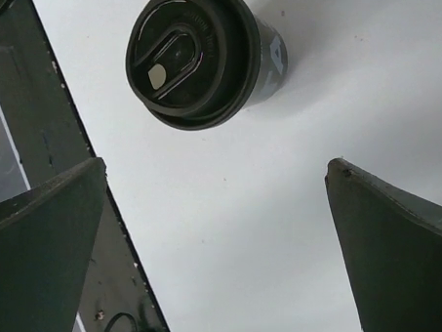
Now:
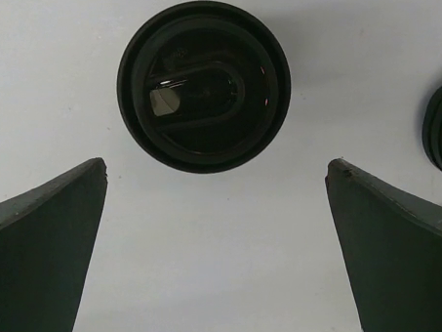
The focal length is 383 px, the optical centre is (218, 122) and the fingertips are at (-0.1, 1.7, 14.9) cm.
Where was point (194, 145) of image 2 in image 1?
[181, 102]
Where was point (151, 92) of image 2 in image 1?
[149, 72]
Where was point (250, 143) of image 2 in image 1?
[214, 87]
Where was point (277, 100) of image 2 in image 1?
[226, 43]
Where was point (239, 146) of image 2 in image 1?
[209, 93]
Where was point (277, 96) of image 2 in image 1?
[224, 40]
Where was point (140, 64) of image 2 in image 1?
[129, 53]
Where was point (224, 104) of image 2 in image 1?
[193, 58]
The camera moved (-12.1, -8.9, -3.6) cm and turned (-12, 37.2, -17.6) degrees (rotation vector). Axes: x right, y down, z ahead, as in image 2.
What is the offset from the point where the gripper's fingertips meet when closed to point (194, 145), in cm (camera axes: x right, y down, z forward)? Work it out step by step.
Match in image 1: (181, 102)
Lens distortion: small
Without the rotation = (181, 102) rotated by (12, -37.2, 17.6) degrees = (-112, -69)
Disparity in x = -112 - 194 = -306 px
Pixels from centre = -112 - 218 = -330 px
Depth = (focal length * move right - pixels from centre * move ahead) / disparity = (383 * (-12.1) - (-330) * (-3.6)) / (-306) = (-4634.3 - 1188) / (-306) = -5822.3 / (-306) = 19.0 cm
Right of the camera = (x - centre x) * depth / focal length = (194 - 218) * 19.0 / 383 = -1.2 cm
Down from the camera = (y - centre y) * depth / focal length = (145 - 122) * 19.0 / 383 = 1.1 cm
From the fingertips = (right, down, depth) - fingertips = (-1.2, 1.1, 19.0) - (-0.1, 1.7, 14.9) = (-1.1, -0.6, 4.1) cm
Between the fingers? no
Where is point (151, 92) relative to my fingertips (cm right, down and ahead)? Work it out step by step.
Match in image 1: (149, 72)
Lens distortion: small
Without the rotation = (149, 72) rotated by (12, -37.2, 17.6) degrees = (-163, -139)
Disparity in x = -163 - 151 = -314 px
Pixels from centre = -163 - 218 = -381 px
Depth = (focal length * move right - pixels from centre * move ahead) / disparity = (383 * (-12.1) - (-381) * (-3.6)) / (-314) = (-4634.3 - 1371.6) / (-314) = -6005.9 / (-314) = 19.1 cm
Right of the camera = (x - centre x) * depth / focal length = (151 - 218) * 19.1 / 383 = -3.3 cm
Down from the camera = (y - centre y) * depth / focal length = (92 - 122) * 19.1 / 383 = -1.5 cm
From the fingertips = (right, down, depth) - fingertips = (-3.3, -1.5, 19.1) - (-0.1, 1.7, 14.9) = (-3.2, -3.2, 4.2) cm
Between the fingers? no
